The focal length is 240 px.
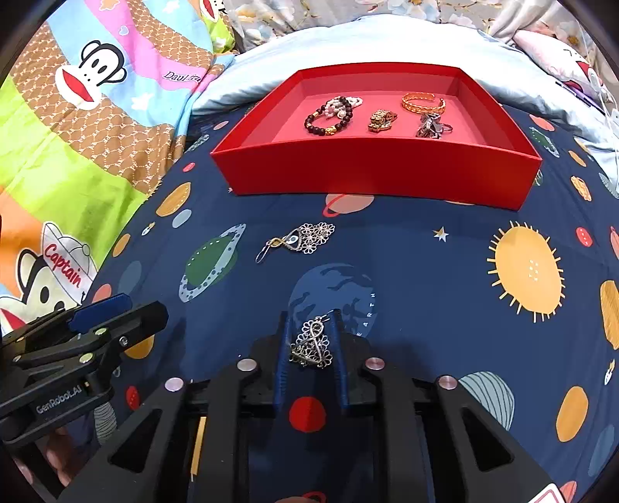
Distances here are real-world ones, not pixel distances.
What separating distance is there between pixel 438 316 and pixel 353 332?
47 millimetres

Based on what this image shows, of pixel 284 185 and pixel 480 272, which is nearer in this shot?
pixel 480 272

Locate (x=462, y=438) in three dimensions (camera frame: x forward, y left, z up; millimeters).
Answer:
(40, -40, -47)

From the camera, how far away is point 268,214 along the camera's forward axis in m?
0.181

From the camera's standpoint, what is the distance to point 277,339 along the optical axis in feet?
0.303

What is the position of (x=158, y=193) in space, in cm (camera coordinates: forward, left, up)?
(27.0, 20.9, 9.2)

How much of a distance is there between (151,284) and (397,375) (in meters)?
0.202

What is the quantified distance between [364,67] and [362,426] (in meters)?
0.385

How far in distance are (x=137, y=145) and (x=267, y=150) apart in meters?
0.368

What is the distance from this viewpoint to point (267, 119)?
22.9 centimetres

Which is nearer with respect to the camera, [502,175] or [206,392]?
[206,392]

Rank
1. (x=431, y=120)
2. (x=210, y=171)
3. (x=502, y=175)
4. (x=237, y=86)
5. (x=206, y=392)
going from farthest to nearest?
(x=237, y=86), (x=210, y=171), (x=431, y=120), (x=502, y=175), (x=206, y=392)

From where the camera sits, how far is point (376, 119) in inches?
8.00

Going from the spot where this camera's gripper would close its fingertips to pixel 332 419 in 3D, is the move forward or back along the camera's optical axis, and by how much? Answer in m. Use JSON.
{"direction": "back", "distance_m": 0.030}

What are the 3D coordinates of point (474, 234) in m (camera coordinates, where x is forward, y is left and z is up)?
(0.128, -0.105, 0.017)

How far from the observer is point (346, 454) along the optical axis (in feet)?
0.287

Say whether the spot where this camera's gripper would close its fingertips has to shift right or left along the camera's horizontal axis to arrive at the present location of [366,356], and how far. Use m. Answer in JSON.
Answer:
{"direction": "right", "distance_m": 0.020}

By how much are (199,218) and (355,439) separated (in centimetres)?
21.1

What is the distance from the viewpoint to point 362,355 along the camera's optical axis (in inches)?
3.27

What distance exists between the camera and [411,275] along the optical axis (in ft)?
0.420

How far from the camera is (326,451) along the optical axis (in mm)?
90

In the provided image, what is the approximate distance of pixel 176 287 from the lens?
168 millimetres

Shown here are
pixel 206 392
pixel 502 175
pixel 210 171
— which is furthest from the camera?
pixel 210 171

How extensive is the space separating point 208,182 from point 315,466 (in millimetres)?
268

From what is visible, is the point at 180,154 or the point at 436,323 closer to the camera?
the point at 436,323

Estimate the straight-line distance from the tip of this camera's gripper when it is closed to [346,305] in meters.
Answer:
0.022

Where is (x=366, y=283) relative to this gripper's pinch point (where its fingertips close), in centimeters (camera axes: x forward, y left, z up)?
(0.4, -3.0, 2.3)
